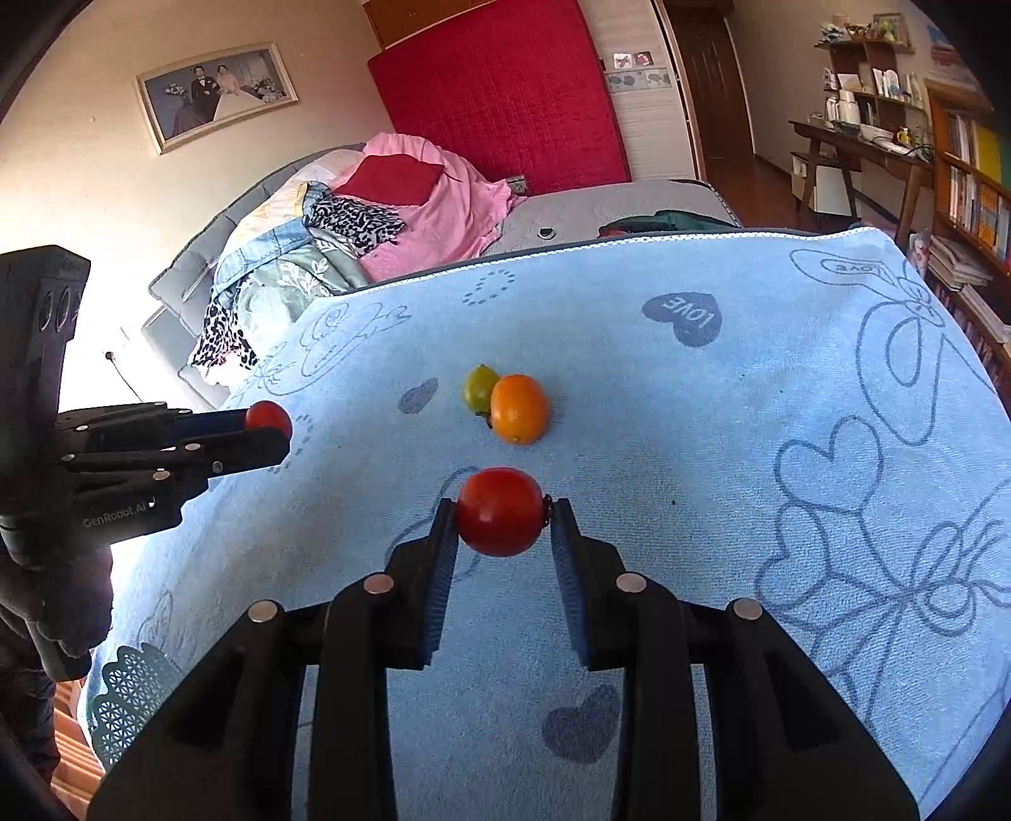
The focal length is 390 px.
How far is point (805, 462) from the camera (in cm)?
15.7
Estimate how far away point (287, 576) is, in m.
0.21
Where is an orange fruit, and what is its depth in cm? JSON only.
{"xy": [521, 408], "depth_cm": 21.9}
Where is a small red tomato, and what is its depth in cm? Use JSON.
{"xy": [500, 506], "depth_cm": 11.1}
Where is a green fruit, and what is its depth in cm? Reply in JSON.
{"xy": [479, 383], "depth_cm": 24.9}
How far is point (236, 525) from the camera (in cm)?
26.0
